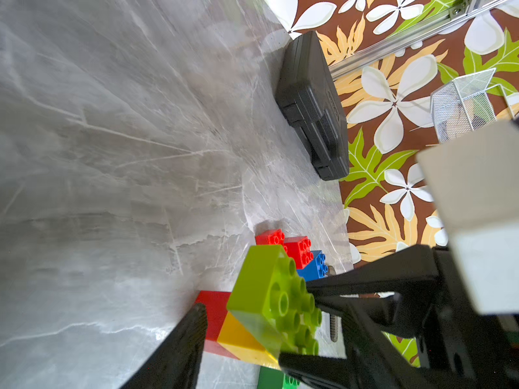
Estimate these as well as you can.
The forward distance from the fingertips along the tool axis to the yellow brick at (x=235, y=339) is 0.6 inches.
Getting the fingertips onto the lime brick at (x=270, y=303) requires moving 0.1 inches to the left, 0.3 inches up and 0.0 inches forward.
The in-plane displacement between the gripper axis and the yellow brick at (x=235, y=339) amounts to 0.9 inches to the left and 1.6 inches down.
